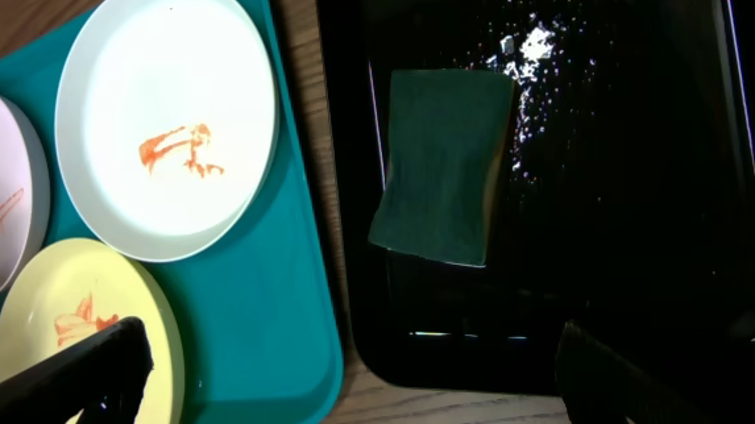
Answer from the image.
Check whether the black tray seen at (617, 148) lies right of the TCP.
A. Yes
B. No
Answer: A.
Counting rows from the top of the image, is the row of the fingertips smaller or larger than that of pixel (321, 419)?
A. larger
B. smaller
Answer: B.
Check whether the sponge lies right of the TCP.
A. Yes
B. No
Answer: A.
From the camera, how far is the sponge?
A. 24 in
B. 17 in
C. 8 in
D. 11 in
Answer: C.
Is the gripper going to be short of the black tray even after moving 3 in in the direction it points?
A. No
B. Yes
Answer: B.
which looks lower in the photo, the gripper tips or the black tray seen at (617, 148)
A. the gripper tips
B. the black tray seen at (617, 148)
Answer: A.
